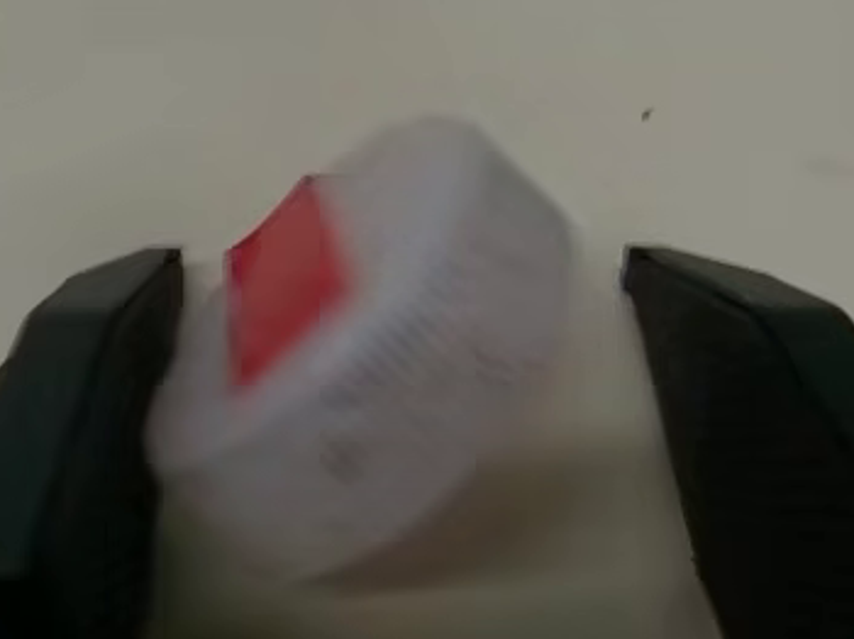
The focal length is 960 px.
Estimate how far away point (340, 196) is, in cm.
7.9
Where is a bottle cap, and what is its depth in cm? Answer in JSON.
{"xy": [359, 335], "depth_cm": 7.1}
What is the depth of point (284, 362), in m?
0.073
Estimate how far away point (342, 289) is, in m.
0.074
